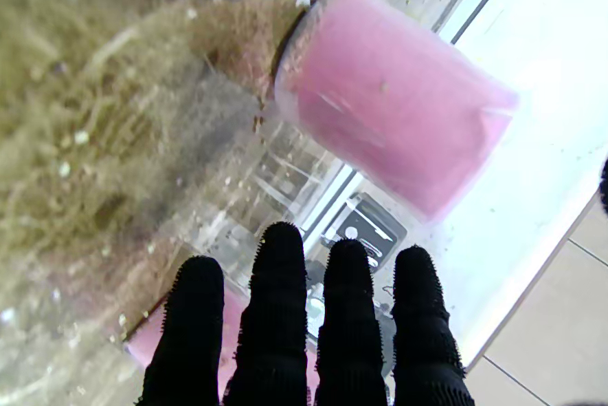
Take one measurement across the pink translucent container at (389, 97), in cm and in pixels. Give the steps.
Actual span ≈ 8.1 cm
Opposite edges: (296, 30), (483, 164)
Span in pixels = √((483 − 296)² + (164 − 30)²) = 230 px
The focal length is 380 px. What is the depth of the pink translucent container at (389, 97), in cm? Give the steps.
Distance = focal length × actual span ÷ span in pixels = 380 × 8.1 ÷ 230 = 13.4 cm
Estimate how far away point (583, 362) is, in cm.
59.7
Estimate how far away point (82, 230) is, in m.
0.098
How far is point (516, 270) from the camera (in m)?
0.618
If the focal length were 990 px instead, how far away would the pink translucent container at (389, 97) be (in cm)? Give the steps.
Distance = focal length × actual span ÷ span in pixels = 990 × 8.1 ÷ 230 = 34.9 cm
